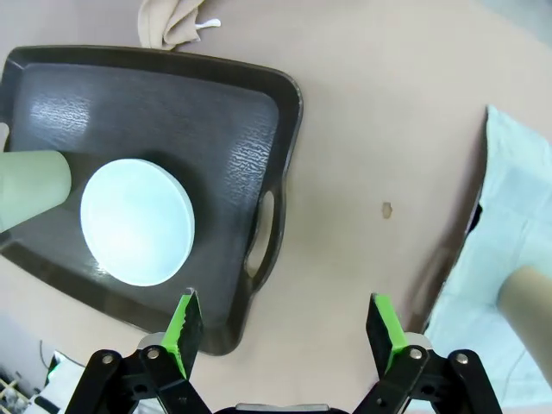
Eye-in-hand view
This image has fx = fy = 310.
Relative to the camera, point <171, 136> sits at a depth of 28 cm.
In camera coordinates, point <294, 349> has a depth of 33 cm.
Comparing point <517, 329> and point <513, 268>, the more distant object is point <513, 268>.
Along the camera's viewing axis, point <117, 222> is 25 cm out.
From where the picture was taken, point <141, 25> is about 25 cm away.
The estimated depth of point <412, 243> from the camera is 29 cm.
